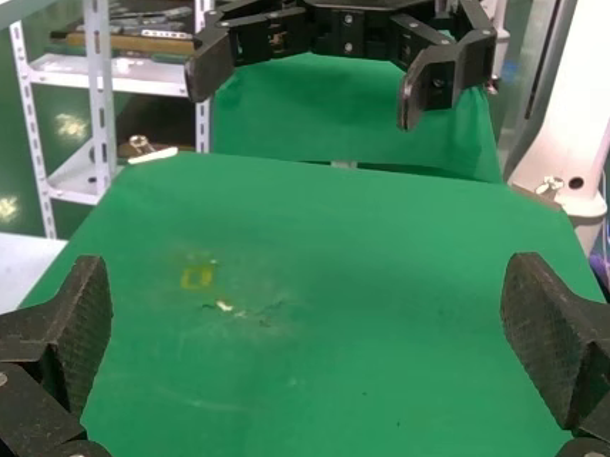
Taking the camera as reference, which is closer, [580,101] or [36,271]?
[36,271]

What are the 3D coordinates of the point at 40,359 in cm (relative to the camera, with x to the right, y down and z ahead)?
(-4.9, 2.4, 11.2)

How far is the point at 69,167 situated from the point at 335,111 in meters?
0.687

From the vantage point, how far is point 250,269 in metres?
0.626

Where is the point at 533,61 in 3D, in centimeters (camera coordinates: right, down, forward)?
(56.6, -41.5, 158.6)

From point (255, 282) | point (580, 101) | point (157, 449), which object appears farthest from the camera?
point (580, 101)

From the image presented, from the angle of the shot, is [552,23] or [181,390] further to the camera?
[552,23]

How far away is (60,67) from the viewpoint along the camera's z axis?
4.008ft

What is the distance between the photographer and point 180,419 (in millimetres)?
471

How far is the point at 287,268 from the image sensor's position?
0.634 metres

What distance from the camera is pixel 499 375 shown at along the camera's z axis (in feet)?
1.779

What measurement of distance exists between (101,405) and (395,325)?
269 mm

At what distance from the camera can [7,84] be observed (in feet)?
9.167

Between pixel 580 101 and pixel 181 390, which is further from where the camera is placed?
pixel 580 101

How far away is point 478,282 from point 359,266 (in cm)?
12.0

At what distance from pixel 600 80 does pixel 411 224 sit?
927 mm

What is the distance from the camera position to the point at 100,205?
0.692 metres

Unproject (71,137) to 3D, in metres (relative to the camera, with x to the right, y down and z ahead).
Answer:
(-0.929, -0.363, 2.406)

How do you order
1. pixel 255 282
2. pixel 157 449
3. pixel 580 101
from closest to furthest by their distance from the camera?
pixel 157 449 < pixel 255 282 < pixel 580 101

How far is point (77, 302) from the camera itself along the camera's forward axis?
12.9 centimetres

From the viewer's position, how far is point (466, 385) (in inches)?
20.83

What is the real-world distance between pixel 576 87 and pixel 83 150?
3.874 feet

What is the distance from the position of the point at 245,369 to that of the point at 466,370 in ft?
0.623
